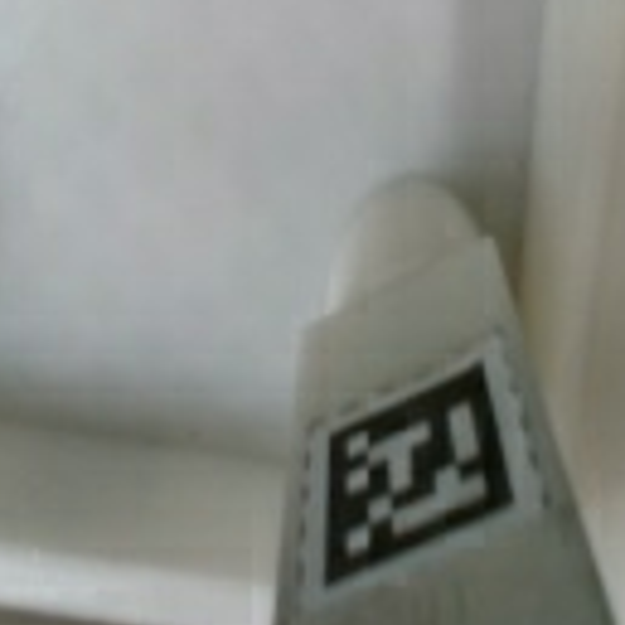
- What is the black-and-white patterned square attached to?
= It is on the pale finger-like part that reaches up from the bottom of the picture.
- How much greater is the camera distance to the point at x=60, y=535 than to the point at x=433, y=540 in cm? Leave out the unit.
= 6.9
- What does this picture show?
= A blurry close-up shows a pale, round-tipped gripper finger with a black-and-white square marker on it, in front of plain whitish surfaces.
- What is the true 3D distance from the point at x=583, y=336 to the point at x=7, y=278 in cm? Leave out the unit.
= 10.4
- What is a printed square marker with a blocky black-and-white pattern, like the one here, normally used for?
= It lets a camera identify and track the position of the thing it is stuck to.
- What's the distance from my viewpoint to the point at x=501, y=511 in cm? Leave out the unit.
= 7.3
- How far apart, point to point, are the point at x=433, y=540 and the point at x=12, y=7 in cm? Leave out the unit.
= 10.0
